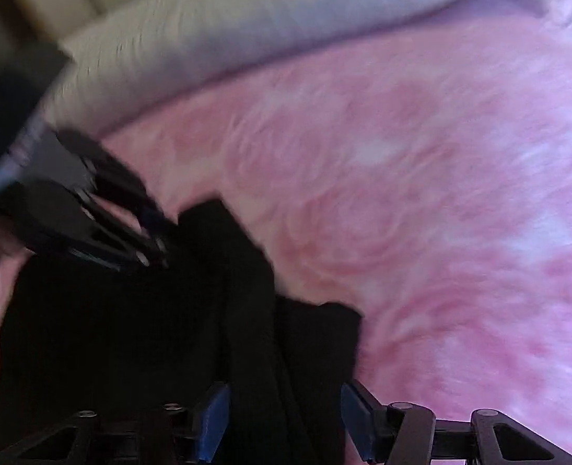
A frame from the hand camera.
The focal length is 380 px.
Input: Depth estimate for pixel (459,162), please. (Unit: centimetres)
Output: 31.4cm.
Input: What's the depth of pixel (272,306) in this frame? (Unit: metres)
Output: 0.235m.
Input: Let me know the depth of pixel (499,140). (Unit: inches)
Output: 12.5in.
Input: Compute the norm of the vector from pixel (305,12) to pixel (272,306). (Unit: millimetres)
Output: 419mm.
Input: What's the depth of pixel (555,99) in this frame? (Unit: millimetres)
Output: 338mm.
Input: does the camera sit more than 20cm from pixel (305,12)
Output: Yes.
